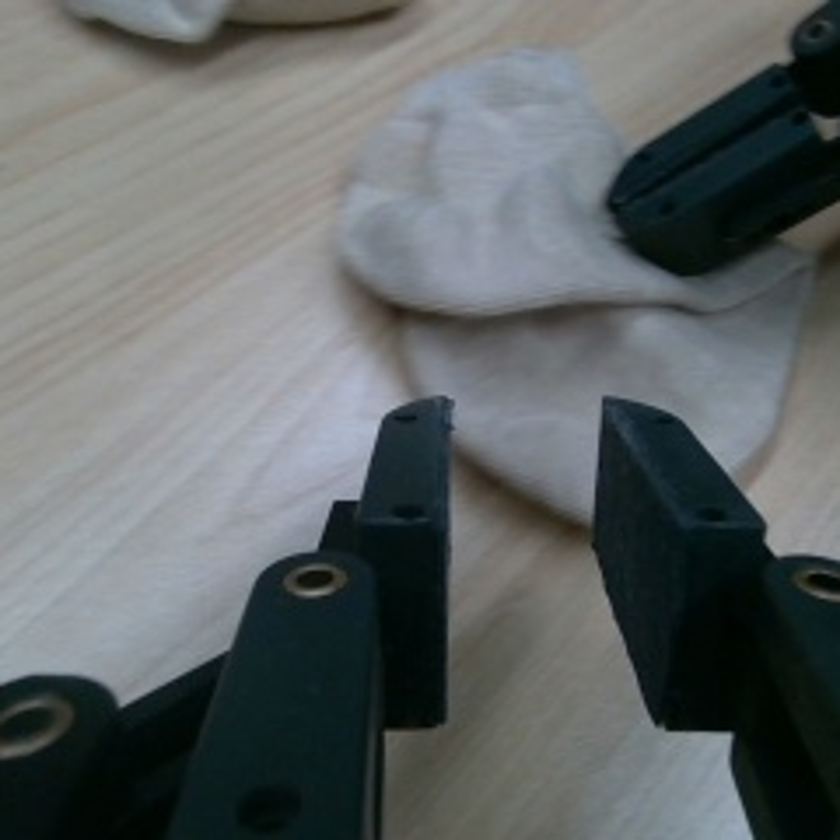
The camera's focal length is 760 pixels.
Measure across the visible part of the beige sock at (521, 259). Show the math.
Real span ≈ 10.8 cm
Endpoints: (372, 134), (753, 453)
Span in the image = √((753 - 372)² + (453 - 134)²) = 497 px
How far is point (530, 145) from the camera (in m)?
0.17
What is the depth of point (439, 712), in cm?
7.9
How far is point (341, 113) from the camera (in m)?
0.19
